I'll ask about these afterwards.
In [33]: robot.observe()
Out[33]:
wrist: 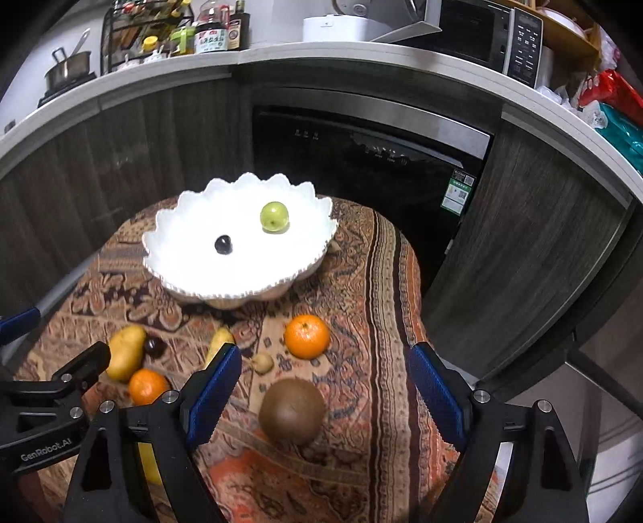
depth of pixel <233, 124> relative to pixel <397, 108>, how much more 21.5 cm
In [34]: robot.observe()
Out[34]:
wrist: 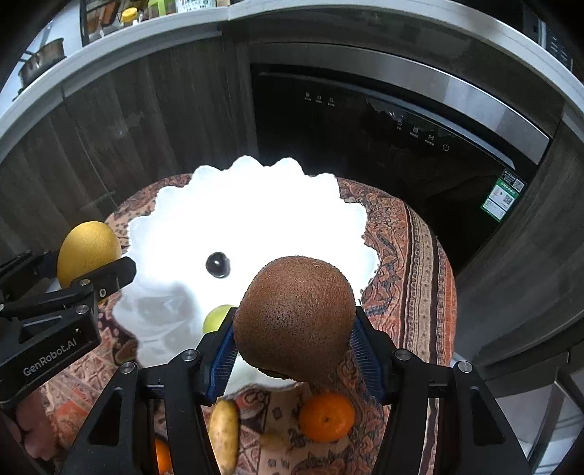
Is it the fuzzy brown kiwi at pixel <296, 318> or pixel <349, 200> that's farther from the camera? pixel <349, 200>
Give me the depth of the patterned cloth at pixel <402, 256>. 27.4 cm
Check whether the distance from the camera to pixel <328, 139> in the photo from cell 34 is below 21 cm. no
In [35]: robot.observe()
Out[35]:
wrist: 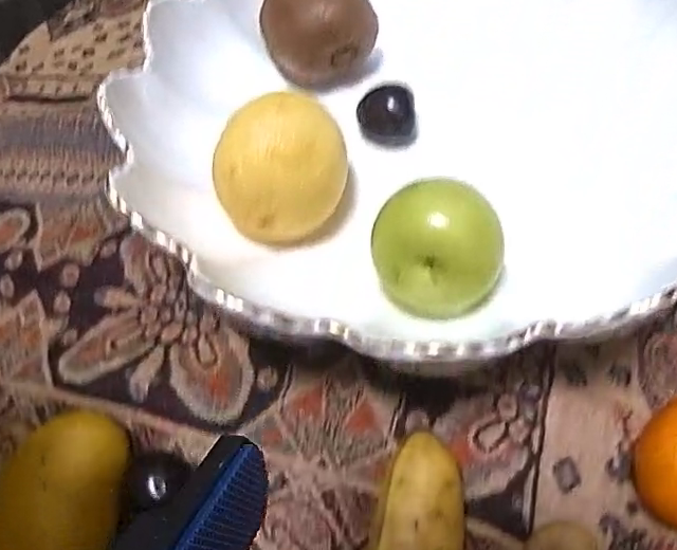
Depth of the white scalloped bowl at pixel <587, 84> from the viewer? 29.2 cm
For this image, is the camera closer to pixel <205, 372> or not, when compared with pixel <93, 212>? yes
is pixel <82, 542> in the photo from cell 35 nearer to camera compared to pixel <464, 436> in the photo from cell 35 yes
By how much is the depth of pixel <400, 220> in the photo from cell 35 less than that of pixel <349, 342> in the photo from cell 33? 5.6 cm
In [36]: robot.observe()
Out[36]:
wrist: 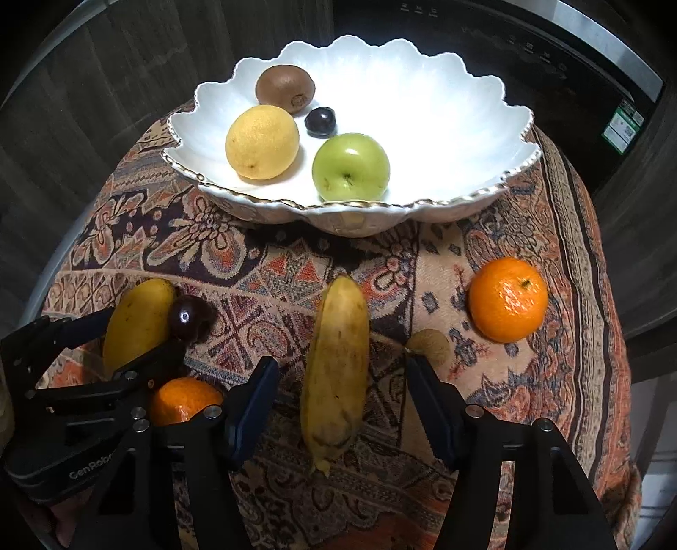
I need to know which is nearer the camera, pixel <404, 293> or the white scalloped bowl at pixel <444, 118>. pixel <404, 293>
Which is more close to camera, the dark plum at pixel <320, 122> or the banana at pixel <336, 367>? the banana
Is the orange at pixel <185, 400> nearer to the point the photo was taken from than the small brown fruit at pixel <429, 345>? yes
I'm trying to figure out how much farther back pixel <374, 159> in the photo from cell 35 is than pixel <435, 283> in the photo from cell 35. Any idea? 7.3 cm
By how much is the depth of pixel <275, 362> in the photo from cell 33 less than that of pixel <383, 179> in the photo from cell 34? 13.6 cm
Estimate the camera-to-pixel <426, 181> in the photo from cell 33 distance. 43.1 cm
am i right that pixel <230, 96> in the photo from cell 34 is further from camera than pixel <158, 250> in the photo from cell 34 yes
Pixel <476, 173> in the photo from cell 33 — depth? 36.0 cm
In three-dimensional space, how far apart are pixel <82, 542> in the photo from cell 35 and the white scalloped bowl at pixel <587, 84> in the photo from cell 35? 29.2 cm
